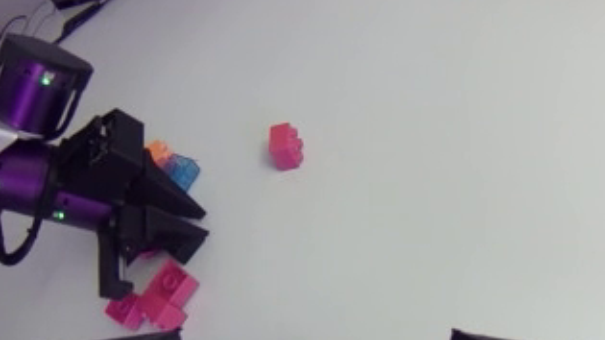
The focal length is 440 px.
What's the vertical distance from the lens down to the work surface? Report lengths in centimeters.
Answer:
31.0 cm
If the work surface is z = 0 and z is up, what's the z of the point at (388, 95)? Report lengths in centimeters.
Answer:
0.0 cm
